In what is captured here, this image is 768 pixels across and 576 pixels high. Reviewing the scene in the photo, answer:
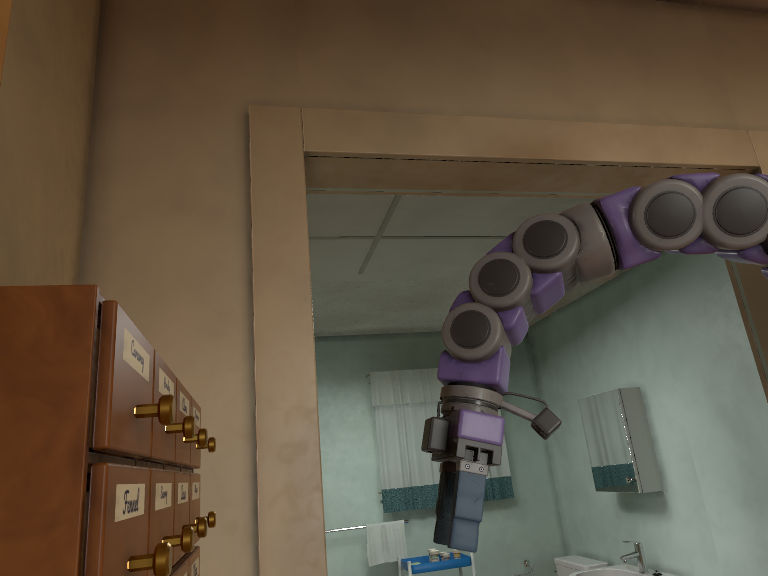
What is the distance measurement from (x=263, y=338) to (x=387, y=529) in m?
3.26

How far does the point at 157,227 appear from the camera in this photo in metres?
0.87

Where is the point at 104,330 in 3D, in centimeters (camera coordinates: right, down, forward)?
(-14.5, 2.2, 29.0)

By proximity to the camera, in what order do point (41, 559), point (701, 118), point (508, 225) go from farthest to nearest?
point (508, 225) → point (701, 118) → point (41, 559)

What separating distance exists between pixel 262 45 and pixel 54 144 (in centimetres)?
44.0

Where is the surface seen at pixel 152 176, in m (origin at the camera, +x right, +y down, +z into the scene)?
(-0.373, -0.180, 0.897)

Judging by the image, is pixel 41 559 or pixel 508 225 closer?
pixel 41 559

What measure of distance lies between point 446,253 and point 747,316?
1614 mm

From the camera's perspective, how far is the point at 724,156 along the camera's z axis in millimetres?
1154

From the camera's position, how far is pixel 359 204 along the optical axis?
2.14 metres

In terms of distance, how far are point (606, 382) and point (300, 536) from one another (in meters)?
3.13

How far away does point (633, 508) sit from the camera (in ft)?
10.72

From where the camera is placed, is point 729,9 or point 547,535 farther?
point 547,535

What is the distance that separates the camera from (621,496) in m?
3.37

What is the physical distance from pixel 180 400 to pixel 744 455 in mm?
2769

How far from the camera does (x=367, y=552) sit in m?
3.63

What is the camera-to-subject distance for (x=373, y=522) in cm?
378.1

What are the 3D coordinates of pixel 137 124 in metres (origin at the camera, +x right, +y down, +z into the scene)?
(-0.407, -0.270, 0.920)

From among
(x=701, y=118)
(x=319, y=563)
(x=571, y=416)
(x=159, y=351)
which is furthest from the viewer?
(x=571, y=416)

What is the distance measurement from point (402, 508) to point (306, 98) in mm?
3326

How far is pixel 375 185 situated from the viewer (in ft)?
3.57

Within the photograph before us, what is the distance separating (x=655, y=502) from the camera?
308.4 cm

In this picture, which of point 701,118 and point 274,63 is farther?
point 701,118
